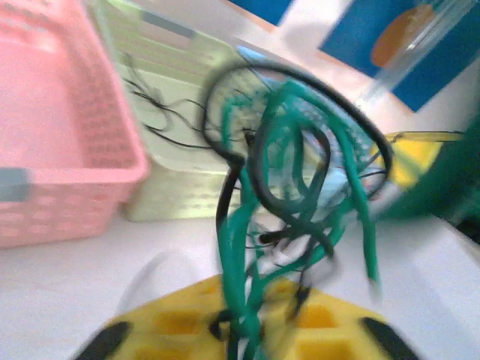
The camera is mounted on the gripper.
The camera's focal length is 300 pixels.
[request] Would tapping the grey strip at [151, 18] from the right move it closer to the middle of the image?
[reply] No.
[request] Would someone who claims the grey strip at [151, 18] lies left of the image centre be mistaken?
[reply] No.
